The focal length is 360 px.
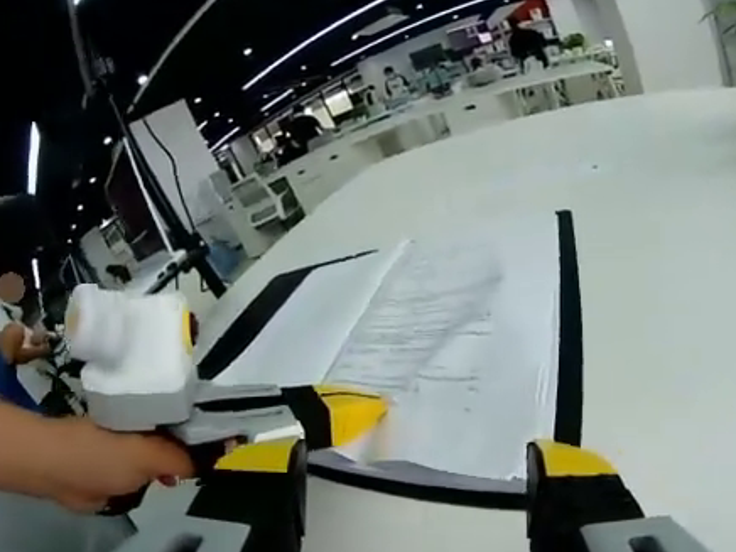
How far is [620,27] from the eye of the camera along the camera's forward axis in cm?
157.7

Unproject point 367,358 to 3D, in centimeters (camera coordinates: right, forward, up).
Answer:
(-0.1, 28.4, -6.7)

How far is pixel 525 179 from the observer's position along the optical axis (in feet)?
1.574

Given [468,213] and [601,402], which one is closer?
[601,402]

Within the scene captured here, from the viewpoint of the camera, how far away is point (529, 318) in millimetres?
229

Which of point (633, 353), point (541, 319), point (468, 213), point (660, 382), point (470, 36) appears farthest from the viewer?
point (470, 36)

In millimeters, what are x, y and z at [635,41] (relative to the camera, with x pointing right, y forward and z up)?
(1751, 1515, 1667)

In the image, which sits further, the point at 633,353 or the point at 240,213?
the point at 240,213

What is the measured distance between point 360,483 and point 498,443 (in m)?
0.093

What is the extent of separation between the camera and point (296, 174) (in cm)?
294.5

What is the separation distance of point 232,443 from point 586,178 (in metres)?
0.483

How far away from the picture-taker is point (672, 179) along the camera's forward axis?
295 millimetres

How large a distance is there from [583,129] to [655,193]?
0.378 m

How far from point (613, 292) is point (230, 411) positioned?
0.908 feet

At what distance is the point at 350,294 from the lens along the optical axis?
16.04 inches

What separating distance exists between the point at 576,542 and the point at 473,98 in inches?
97.86

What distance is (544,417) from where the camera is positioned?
16.1 centimetres

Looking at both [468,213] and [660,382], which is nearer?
[660,382]

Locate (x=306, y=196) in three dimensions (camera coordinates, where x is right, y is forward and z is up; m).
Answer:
(-0.539, 3.003, 0.684)

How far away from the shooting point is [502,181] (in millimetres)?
518

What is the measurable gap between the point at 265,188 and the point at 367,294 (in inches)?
121.17

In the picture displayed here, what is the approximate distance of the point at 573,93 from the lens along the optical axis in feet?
11.787

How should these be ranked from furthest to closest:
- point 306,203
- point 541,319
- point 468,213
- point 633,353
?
point 306,203 → point 468,213 → point 541,319 → point 633,353
